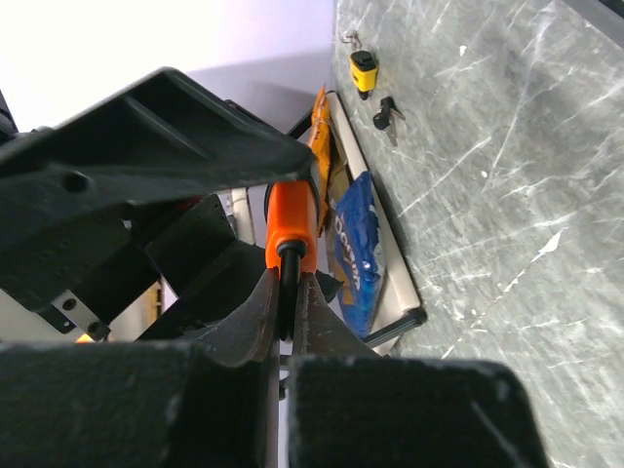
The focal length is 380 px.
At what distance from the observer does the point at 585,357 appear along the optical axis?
0.248 metres

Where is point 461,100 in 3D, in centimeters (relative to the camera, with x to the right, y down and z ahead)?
(13.4, -12.0, 33.6)

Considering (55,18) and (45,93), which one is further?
(45,93)

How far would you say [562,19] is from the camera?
22.1cm

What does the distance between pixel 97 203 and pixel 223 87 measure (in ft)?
2.468

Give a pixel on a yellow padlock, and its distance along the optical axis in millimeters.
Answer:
(363, 68), 516 millimeters

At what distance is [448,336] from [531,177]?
0.807 ft

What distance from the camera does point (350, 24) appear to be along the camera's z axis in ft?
1.981

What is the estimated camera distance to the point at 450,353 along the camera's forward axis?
17.78 inches

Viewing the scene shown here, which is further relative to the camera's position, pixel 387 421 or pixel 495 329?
pixel 495 329

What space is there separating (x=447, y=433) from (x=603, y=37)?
0.252 meters

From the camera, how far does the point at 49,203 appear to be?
12.6 cm

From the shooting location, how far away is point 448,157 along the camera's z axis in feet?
1.242

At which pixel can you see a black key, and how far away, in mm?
[387, 116], 505 mm

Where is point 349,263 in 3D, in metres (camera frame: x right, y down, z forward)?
(0.064, 0.045, 0.634)

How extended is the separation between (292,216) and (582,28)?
20.3 cm

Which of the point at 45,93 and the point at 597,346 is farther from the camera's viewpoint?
the point at 45,93

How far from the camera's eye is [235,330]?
0.089 metres

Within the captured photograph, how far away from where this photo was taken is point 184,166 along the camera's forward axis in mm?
138
